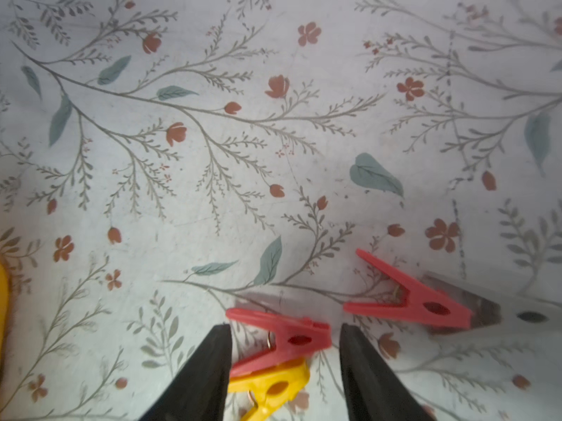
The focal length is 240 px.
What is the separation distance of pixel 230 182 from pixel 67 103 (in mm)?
148

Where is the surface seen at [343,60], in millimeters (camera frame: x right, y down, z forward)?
(40, -89, 149)

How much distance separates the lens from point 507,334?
10.3 cm

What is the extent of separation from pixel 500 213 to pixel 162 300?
19.4cm

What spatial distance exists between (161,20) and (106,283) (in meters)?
0.181

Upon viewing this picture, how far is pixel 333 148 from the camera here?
5.57 inches

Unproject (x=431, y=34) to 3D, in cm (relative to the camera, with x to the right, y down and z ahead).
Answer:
(9.2, -10.1, 14.2)

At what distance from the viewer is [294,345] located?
0.118 metres

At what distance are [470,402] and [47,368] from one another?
240 mm

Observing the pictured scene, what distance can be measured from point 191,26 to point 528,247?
245mm

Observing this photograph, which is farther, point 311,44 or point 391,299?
point 311,44

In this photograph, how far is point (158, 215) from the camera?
15.4 centimetres

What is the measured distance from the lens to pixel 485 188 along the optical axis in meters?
0.124

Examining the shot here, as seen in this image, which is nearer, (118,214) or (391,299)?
(391,299)

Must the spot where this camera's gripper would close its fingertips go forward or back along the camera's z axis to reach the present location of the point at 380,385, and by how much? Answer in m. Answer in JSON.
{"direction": "back", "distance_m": 0.030}

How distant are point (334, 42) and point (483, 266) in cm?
14.9

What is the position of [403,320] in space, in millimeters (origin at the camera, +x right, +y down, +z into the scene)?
(63, 53, 122)

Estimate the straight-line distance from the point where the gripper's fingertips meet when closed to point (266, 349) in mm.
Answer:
39

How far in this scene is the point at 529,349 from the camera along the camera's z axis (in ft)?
0.365

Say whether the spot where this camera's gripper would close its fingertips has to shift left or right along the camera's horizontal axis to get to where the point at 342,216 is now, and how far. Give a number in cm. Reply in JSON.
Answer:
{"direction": "right", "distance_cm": 3.3}

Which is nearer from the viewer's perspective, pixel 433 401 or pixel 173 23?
pixel 433 401

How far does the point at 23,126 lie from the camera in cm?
18.5

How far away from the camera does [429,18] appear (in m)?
0.143

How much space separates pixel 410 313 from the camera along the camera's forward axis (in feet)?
0.366

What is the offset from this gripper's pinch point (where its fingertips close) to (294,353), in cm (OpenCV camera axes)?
(0.5, 1.7, 2.2)
